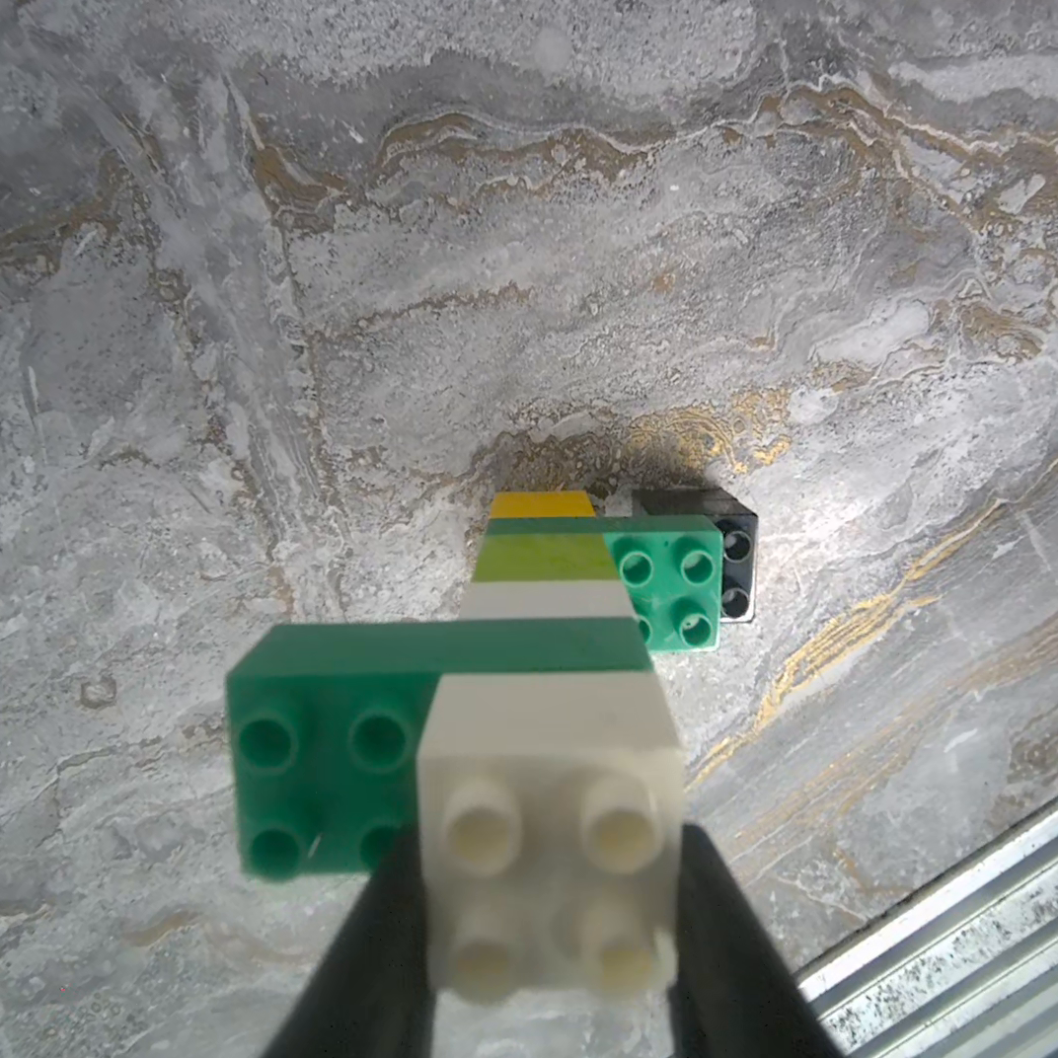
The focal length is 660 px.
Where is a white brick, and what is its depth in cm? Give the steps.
Position in the image: (547, 755)
Edge pixels: (421, 839), (679, 834)
Size in pixels = sqrt((679 - 421)^2 + (839 - 834)^2) = 258 px
True size: about 3.0 cm
Depth = focal length * true size / size in pixels = 660 * 3.0 / 258 = 7.7 cm
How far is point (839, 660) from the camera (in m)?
0.245
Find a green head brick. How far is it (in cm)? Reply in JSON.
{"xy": [330, 689], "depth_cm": 9.6}
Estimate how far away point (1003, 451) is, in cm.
23.2
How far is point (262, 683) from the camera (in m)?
0.096
